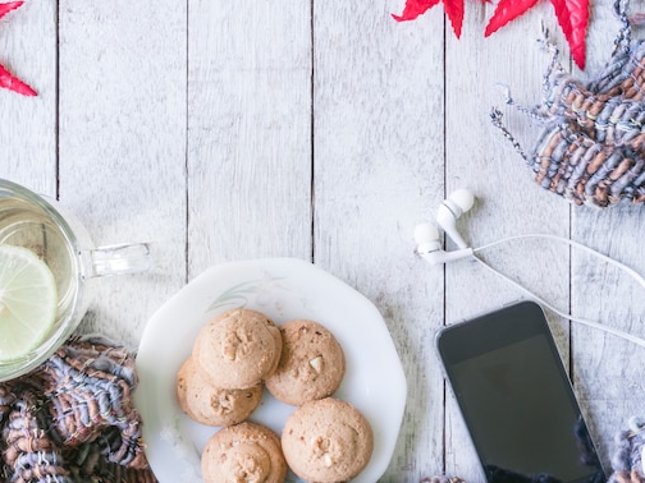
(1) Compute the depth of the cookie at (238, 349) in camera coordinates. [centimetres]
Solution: 61.4 cm
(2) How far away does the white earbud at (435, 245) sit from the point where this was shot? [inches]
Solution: 25.7 in
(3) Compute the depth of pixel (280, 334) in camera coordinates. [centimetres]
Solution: 64.2 cm
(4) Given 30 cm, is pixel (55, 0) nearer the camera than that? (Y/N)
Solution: N
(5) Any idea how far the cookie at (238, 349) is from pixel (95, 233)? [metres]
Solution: 0.105 m
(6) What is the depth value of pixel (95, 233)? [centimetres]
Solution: 66.4 cm
